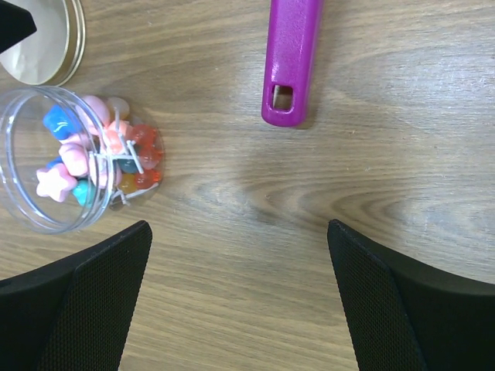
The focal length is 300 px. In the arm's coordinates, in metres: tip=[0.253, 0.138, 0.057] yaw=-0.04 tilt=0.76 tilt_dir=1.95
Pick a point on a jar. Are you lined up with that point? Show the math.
Jar: at (78, 156)
Spot straight below the gripper: (265, 205)
Gap right in the image: about -0.113 m
Gap up in the image: about 0.031 m
Image right, in the arm's axes = (cos(yaw), sin(yaw)) = (cos(-0.04), sin(-0.04)) = (0.999, -0.040)
Image up, in the arm's axes = (-sin(yaw), cos(yaw)) = (0.040, 0.999)
Move = gap right * image right + gap up * image up = -0.113 * (0.999, -0.040) + 0.031 * (0.040, 0.999) = (-0.112, 0.035) m
New position = tip + move = (0.253, 0.138) + (-0.112, 0.035) = (0.141, 0.173) m
Distance to move = sqrt((-0.112)^2 + 0.035^2) = 0.117 m
Lined up (within 0.02 m)? 0.117 >= 0.02, so no
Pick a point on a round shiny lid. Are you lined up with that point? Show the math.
Round shiny lid: at (47, 57)
Spot straight below the gripper: (265, 205)
Gap right in the image: about -0.170 m
Gap up in the image: about 0.102 m
Image right, in the arm's axes = (cos(yaw), sin(yaw)) = (cos(-0.04), sin(-0.04)) = (0.999, -0.040)
Image up, in the arm's axes = (-sin(yaw), cos(yaw)) = (0.040, 0.999)
Move = gap right * image right + gap up * image up = -0.170 * (0.999, -0.040) + 0.102 * (0.040, 0.999) = (-0.166, 0.109) m
New position = tip + move = (0.253, 0.138) + (-0.166, 0.109) = (0.087, 0.247) m
Distance to move = sqrt((-0.166)^2 + 0.109^2) = 0.199 m
Lined up (within 0.02 m)? 0.199 >= 0.02, so no
